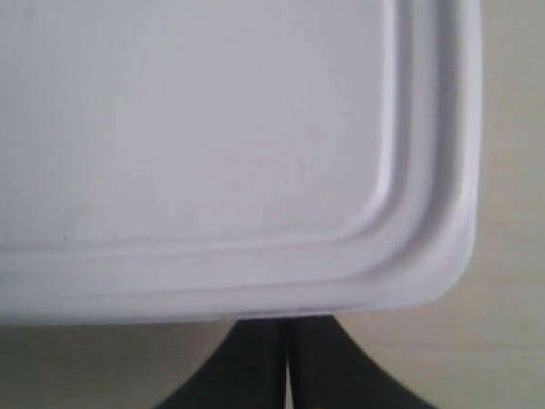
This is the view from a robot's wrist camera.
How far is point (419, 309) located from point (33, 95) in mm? about 142 mm
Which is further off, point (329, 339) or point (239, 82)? point (239, 82)
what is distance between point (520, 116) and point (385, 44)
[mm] about 46 mm
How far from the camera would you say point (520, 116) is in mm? about 136 mm
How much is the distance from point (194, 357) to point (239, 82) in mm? about 91 mm
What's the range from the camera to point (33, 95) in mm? about 155 mm
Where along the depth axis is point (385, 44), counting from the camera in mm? about 145 mm
